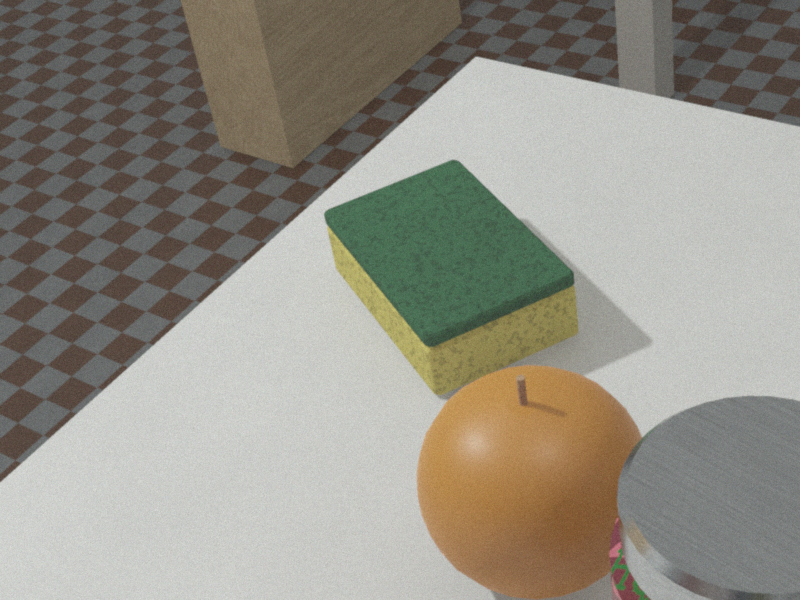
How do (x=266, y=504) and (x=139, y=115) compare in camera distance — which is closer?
(x=266, y=504)

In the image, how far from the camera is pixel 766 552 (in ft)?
0.850

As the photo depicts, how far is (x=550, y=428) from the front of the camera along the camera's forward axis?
393mm

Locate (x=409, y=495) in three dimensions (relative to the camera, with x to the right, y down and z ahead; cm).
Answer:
(0.3, 6.7, 46.9)

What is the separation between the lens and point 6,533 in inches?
19.02

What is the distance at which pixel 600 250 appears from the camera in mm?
556

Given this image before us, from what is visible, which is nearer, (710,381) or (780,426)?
(780,426)

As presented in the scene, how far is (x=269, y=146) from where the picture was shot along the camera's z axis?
228.1 centimetres

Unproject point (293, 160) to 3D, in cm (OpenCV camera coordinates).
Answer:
(-17.6, -23.0, 227.4)

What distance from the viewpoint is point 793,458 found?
276 mm

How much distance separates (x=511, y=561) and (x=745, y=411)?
0.124 meters

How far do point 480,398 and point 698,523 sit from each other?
0.145 meters

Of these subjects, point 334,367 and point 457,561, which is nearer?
point 457,561

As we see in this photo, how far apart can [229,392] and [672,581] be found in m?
0.288

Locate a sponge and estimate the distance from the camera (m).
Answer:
(452, 275), 0.508 m

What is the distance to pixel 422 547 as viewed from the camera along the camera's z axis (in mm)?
450

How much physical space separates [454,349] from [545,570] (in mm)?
117

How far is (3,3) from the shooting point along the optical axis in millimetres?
2947
